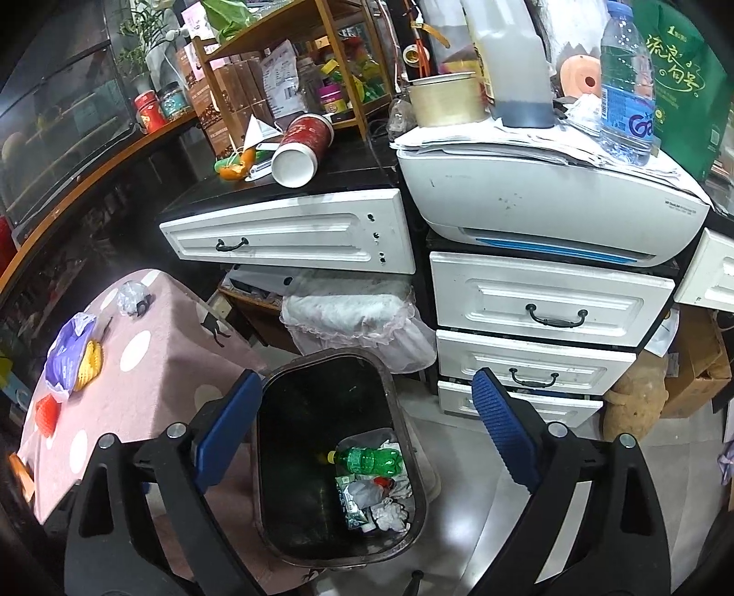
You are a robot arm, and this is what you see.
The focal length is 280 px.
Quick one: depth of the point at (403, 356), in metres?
Approximately 0.570 m.
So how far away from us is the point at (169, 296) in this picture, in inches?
Approximately 13.3 in.
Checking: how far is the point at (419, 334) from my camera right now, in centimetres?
Approximately 53.3 cm.
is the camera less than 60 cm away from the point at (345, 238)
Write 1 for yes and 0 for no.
1
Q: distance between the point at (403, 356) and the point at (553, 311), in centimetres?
Approximately 31.0 cm.
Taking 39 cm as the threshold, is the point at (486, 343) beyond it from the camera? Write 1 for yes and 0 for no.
1
